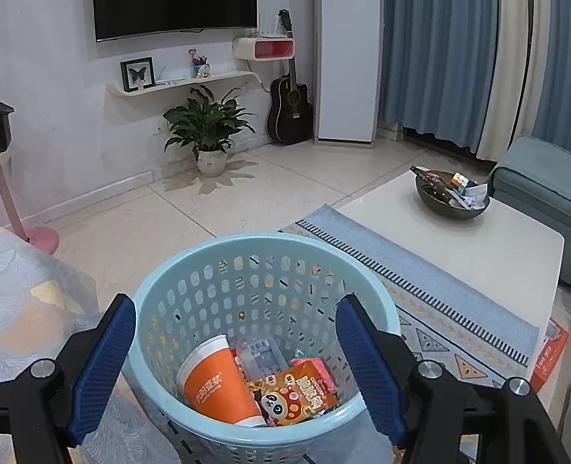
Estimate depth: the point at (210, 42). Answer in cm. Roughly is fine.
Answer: The depth is 177 cm.
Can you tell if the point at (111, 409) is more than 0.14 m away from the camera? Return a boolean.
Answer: true
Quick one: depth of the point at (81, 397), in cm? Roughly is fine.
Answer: The camera is 6 cm from the point at (81, 397).
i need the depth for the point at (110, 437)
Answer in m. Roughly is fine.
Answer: 0.16 m, roughly.
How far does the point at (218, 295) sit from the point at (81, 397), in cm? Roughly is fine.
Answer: It's about 36 cm.
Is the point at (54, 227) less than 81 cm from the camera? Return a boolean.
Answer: false
